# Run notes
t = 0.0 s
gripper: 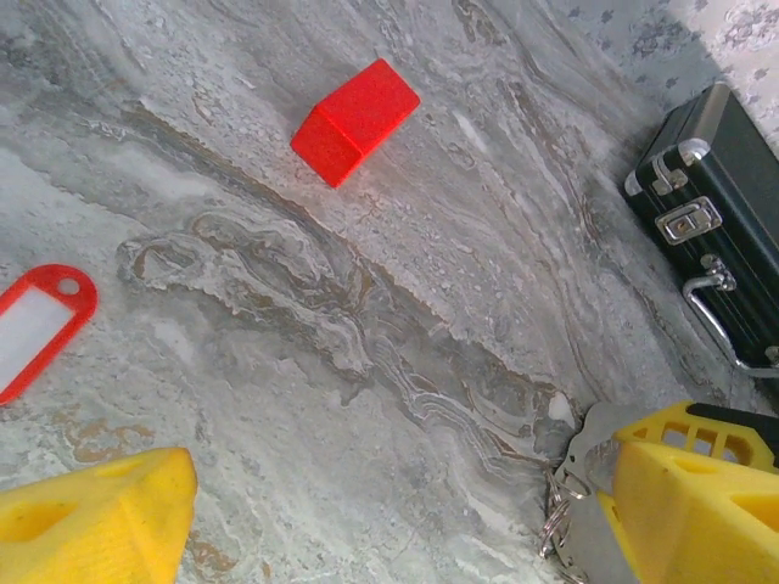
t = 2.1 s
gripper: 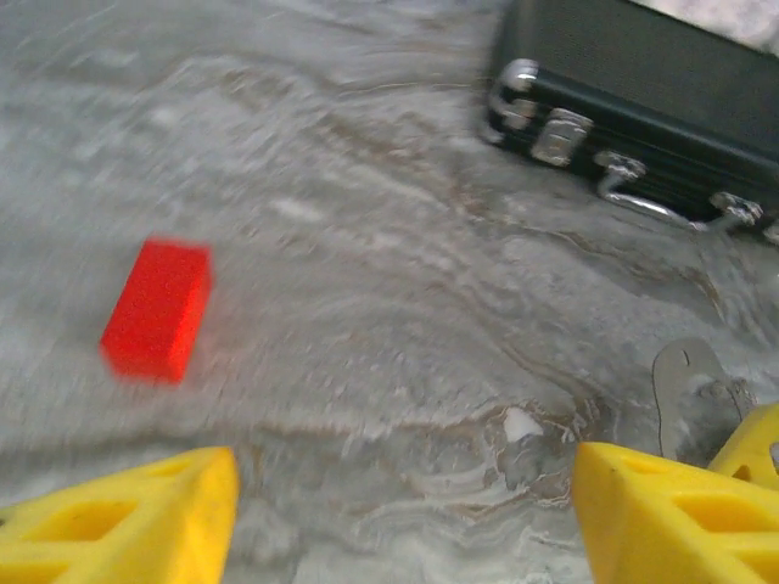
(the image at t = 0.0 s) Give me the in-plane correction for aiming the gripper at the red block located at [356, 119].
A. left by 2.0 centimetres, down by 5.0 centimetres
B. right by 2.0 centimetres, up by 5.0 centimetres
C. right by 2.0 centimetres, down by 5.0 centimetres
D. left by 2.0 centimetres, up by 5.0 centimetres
D
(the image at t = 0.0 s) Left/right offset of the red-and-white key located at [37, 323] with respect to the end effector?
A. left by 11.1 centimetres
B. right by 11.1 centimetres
A
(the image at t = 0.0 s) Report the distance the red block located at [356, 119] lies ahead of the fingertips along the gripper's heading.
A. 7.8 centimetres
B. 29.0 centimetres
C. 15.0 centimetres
C
